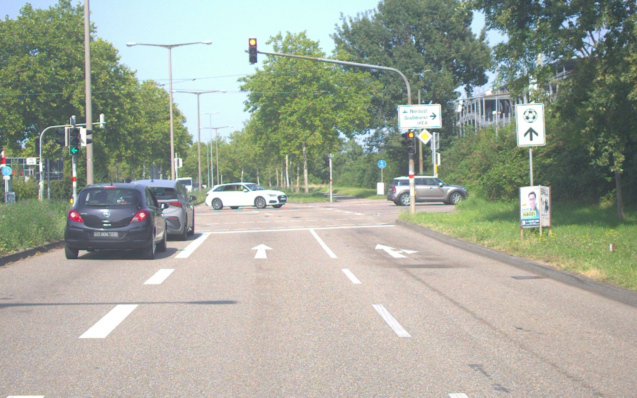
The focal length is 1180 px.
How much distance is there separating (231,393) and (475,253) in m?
17.0

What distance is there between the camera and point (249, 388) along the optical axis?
29.0 ft

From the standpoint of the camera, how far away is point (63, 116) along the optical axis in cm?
7775

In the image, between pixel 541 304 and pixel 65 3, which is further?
pixel 65 3

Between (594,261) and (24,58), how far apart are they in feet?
199

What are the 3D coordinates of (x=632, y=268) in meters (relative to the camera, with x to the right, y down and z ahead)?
(4.40, 0.97, 16.58)

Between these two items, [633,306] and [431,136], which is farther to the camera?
[431,136]

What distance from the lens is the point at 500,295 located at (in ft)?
52.4

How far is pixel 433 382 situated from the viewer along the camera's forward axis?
9173 millimetres

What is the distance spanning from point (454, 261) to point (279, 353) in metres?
12.8

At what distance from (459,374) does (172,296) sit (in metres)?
6.81

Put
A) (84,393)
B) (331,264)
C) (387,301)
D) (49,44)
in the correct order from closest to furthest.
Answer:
(84,393) < (387,301) < (331,264) < (49,44)

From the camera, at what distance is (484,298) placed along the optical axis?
15.6 meters

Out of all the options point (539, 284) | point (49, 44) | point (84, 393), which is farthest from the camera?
point (49, 44)

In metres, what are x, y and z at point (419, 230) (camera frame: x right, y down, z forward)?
(3.00, 0.91, 35.07)

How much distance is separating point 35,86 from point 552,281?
61.2m

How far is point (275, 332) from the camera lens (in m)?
12.2

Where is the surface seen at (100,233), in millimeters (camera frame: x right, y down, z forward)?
(-4036, 643, 21892)

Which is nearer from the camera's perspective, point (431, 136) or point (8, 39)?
point (431, 136)

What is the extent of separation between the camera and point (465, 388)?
28.6ft

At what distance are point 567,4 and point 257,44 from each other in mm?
14026

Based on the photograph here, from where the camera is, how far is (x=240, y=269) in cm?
2074

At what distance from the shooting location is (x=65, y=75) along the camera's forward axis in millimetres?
74737
